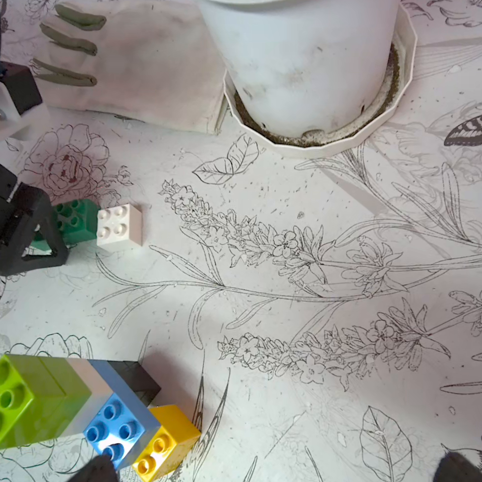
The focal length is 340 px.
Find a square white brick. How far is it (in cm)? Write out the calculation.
Position in the image: (119, 220)
Opposite edges: (97, 226), (141, 226)
Apparent span = 141 - 97 = 44 px
Real span ~ 3.8 cm
Depth = focal length * real span / apparent span = 340 * 3.8 / 44 = 29.4 cm
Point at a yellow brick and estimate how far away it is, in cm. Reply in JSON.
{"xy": [165, 452], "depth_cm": 22.0}
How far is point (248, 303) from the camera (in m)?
0.27
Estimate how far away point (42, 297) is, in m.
0.32
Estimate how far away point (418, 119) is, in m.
0.28
